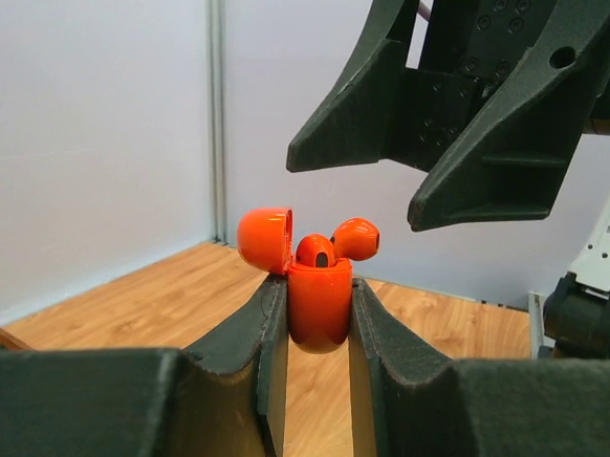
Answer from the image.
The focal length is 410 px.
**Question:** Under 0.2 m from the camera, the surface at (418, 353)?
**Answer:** Yes

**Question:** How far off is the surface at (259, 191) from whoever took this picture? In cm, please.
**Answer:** 99.8 cm

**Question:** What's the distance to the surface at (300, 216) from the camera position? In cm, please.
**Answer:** 96.4 cm

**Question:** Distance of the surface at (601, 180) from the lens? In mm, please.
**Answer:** 676 mm

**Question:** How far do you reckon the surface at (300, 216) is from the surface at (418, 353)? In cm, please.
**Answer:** 89.0 cm

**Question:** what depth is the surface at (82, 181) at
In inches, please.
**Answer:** 28.4 in

